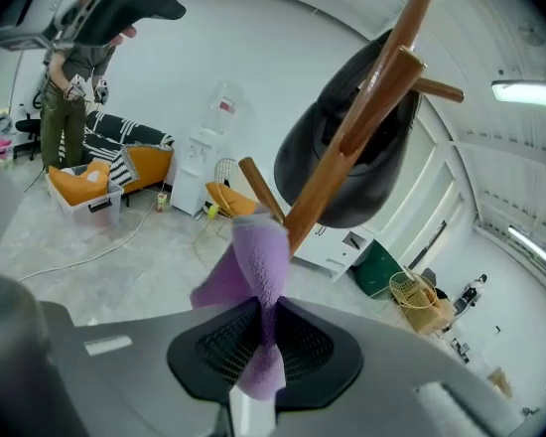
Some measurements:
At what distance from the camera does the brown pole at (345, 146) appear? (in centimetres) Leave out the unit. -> 12.5
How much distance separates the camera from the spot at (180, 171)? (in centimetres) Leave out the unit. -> 122.6
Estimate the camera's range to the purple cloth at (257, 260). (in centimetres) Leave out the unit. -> 10.5
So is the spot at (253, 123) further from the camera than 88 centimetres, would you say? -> yes
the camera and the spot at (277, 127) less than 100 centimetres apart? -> no
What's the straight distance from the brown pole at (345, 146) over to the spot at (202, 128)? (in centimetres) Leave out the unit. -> 140.5
